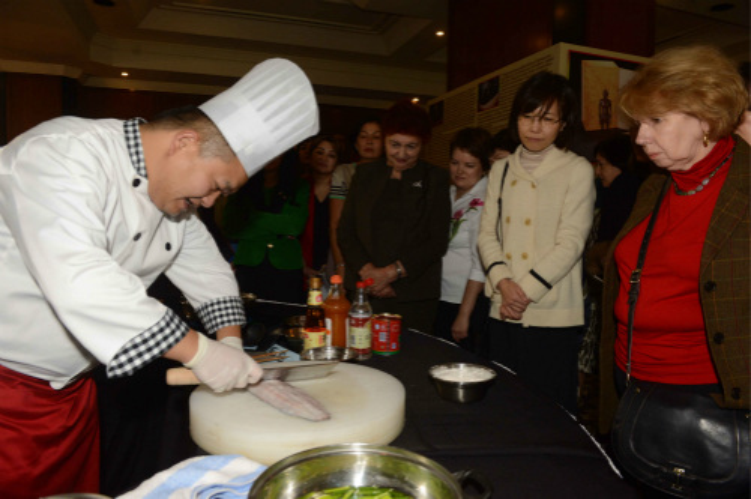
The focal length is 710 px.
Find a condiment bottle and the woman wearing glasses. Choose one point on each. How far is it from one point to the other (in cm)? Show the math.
Condiment bottle: at (361, 323), depth ≈ 170.6 cm
Woman wearing glasses: at (538, 241), depth ≈ 216.2 cm
Offset across the image ≈ 57.2 cm
Depth offset = 216.2 − 170.6 = 45.6 cm
Total distance = √(offset across the image² + depth offset²) = √(57.2² + 45.6²) = 73.2 cm
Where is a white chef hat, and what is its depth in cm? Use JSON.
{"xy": [265, 111], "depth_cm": 146.9}
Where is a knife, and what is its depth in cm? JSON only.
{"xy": [268, 371], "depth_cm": 137.7}
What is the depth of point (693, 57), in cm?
159.6
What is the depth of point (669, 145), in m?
1.609
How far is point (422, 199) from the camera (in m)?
2.590
